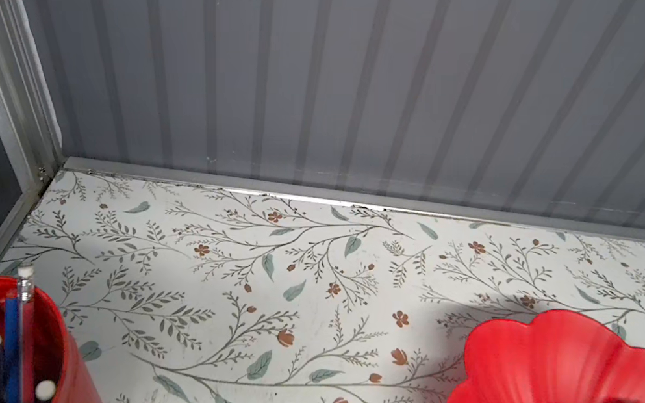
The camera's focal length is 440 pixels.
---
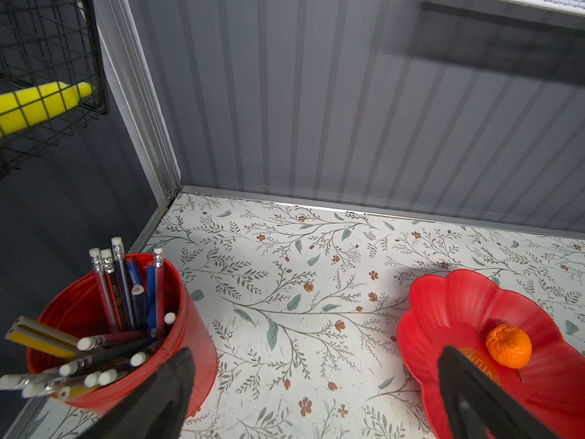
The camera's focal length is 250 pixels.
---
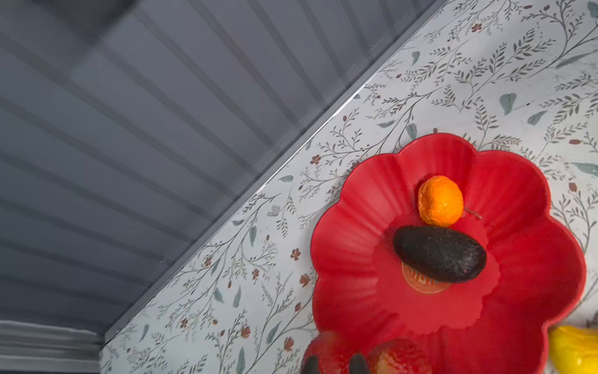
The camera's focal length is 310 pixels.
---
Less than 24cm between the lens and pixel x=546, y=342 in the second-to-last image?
No.
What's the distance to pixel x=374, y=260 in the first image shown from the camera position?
48.2cm.
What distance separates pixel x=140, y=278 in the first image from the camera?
41.3cm.
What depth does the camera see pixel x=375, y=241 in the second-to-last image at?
47.0cm.
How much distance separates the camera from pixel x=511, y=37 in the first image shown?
46.0cm.
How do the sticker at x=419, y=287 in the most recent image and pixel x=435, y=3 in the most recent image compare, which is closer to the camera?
The sticker at x=419, y=287 in the most recent image.
